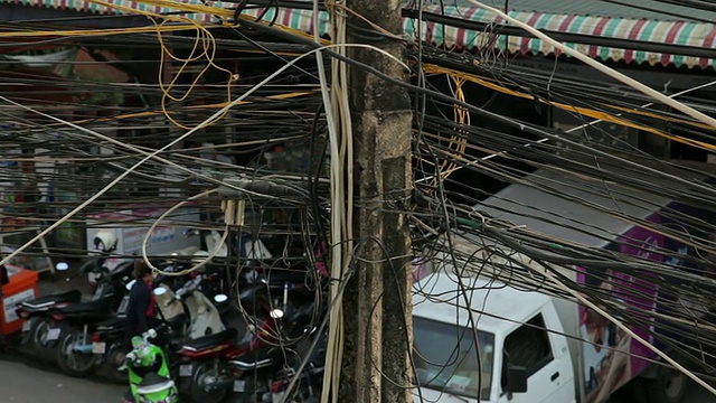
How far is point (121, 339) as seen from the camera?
10438mm

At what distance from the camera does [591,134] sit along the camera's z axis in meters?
10.1

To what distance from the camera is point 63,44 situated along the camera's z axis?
5203mm

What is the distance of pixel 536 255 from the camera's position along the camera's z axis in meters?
3.45

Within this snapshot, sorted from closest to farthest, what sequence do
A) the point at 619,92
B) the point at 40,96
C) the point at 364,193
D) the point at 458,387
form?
the point at 364,193 < the point at 619,92 < the point at 458,387 < the point at 40,96

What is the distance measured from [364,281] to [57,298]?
8.00 meters

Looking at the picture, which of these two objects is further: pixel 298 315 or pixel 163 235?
pixel 163 235

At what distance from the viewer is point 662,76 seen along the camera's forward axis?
32.2 ft

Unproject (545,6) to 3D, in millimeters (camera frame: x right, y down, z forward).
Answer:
(1768, -1842, 9625)

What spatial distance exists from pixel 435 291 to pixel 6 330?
5.61 meters

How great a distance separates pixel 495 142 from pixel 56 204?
7.79 ft

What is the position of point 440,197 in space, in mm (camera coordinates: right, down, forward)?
(290, -14, 3594)

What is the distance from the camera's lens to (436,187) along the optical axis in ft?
12.2

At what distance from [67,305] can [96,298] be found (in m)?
0.34

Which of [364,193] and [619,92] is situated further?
[619,92]

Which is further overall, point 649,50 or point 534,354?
point 534,354

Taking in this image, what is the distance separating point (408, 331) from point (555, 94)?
119cm

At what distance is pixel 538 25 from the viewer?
9.09 m

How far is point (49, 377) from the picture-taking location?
10.7 m

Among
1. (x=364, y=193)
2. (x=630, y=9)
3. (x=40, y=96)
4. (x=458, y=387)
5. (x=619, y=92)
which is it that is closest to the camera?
(x=364, y=193)

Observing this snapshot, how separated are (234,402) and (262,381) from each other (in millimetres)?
590

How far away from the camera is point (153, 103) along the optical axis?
11859 mm

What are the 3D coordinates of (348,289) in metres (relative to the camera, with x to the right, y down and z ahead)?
(-0.03, 0.32, 3.67)
